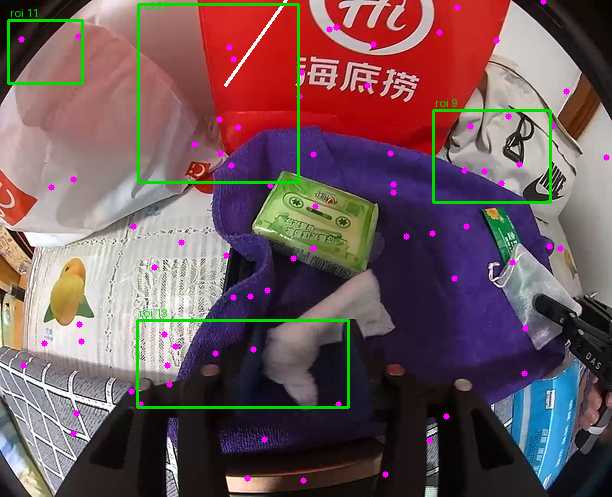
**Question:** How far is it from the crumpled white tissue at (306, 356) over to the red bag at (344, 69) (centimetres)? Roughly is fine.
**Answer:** The real-world distance between the crumpled white tissue at (306, 356) and the red bag at (344, 69) is approximately 19 cm.

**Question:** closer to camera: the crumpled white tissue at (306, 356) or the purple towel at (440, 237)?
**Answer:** Comparing the crumpled white tissue at (306, 356) and the purple towel at (440, 237), the smaller distance from the camera belongs to the crumpled white tissue.

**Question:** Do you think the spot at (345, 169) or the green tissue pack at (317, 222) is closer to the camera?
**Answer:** Of the spot at (345, 169) and the green tissue pack at (317, 222), the shallower in depth is the green tissue pack at (317, 222).

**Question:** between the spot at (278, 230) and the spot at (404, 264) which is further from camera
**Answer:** Checking the spot at (278, 230) against the spot at (404, 264), the farther from the camera turns out to be the spot at (404, 264).

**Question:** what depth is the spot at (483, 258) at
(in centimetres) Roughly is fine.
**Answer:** The spot at (483, 258) sits 18 cm from the camera.

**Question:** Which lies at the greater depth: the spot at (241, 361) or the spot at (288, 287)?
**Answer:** Given the spot at (241, 361) and the spot at (288, 287), the farther one from the lens is the spot at (288, 287).

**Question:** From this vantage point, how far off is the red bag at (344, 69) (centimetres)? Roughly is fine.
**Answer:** The red bag at (344, 69) sits 12 cm from the camera.

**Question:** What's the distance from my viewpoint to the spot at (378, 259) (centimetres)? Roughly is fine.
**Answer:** Looking through the camera, the spot at (378, 259) is about 17 cm away.

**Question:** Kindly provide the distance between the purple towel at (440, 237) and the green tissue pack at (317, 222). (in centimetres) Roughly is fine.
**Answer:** The distance of the purple towel at (440, 237) from the green tissue pack at (317, 222) is about 12 cm.

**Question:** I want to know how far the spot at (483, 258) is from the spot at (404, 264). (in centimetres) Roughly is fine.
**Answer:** The spot at (404, 264) lies at a distance from the spot at (483, 258) of about 10 cm.

